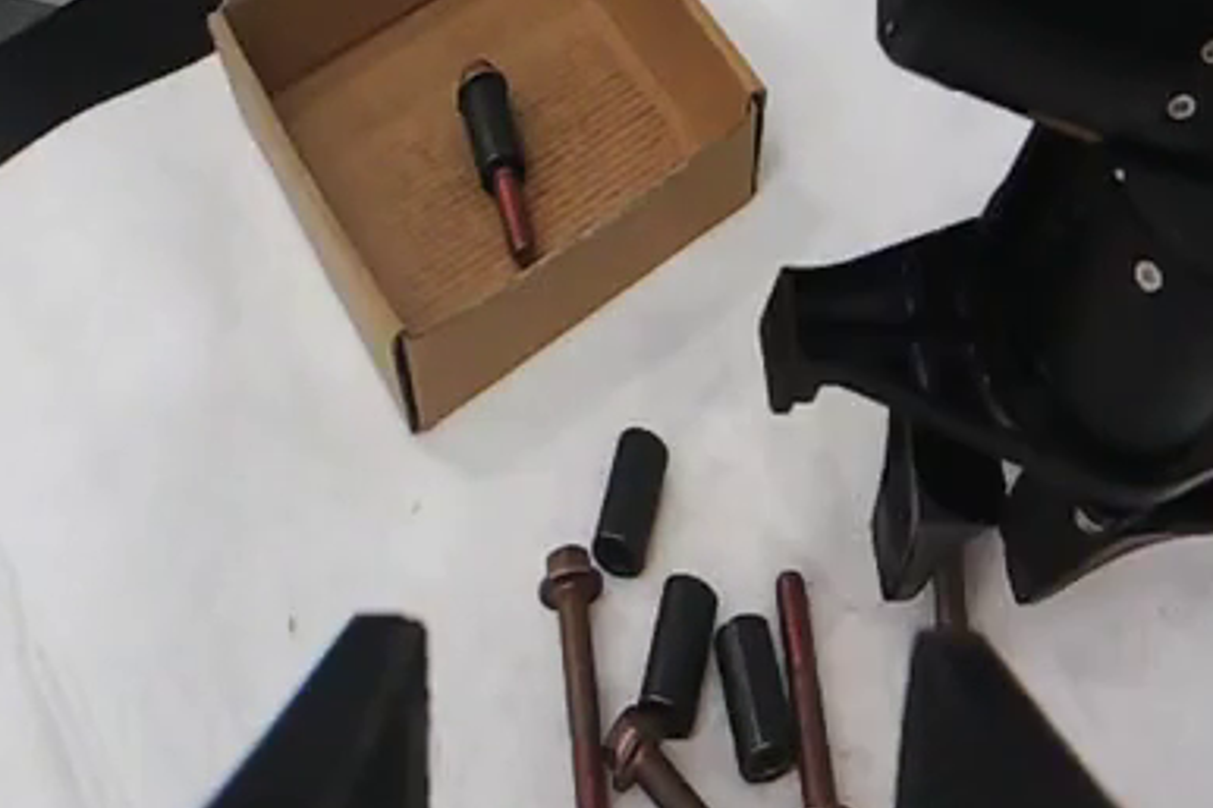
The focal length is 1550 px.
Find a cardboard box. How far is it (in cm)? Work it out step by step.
Location: (592, 262)
Edges: (304, 223), (697, 0)
Size in pixels = √((697 − 304)² + (223 − 0)²) = 452 px
Real size ≈ 14.3 cm
Depth = focal length × real size / size in pixels = 1550 × 14.3 / 452 = 49.0 cm
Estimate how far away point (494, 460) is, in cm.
44.1
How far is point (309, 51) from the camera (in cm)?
54.0
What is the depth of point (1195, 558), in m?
0.409
